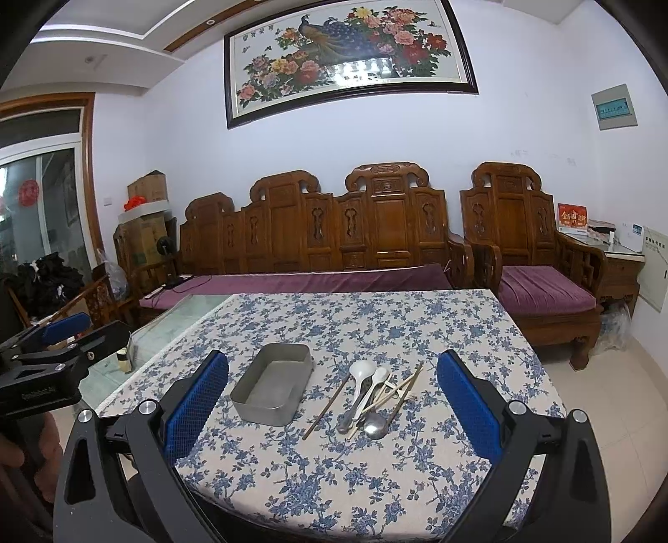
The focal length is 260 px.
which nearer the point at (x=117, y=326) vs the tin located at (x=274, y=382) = point at (x=117, y=326)
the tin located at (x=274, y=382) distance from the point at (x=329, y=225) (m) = 1.245
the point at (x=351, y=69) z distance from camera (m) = 1.292
